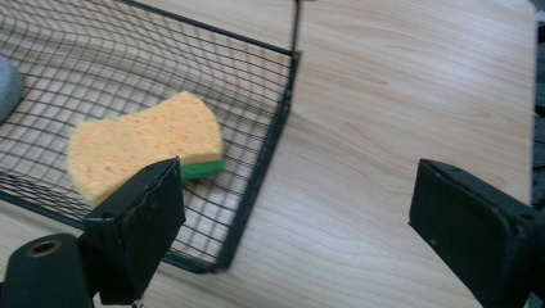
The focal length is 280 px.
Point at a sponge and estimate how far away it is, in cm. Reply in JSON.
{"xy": [144, 144], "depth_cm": 19.1}
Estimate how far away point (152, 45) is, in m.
0.275
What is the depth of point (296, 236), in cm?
21.0
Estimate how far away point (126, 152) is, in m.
0.186
